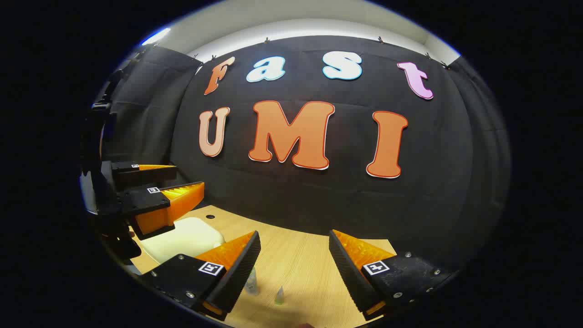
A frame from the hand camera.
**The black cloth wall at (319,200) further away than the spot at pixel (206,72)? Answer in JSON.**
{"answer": false}

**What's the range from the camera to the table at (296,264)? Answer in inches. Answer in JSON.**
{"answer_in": 16.9}

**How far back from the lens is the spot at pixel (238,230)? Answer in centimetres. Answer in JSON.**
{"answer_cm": 61.5}

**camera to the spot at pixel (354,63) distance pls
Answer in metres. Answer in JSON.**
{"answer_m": 0.481}

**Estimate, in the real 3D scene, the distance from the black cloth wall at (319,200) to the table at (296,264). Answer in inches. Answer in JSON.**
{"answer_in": 12.6}

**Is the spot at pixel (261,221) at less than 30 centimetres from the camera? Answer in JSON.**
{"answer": false}

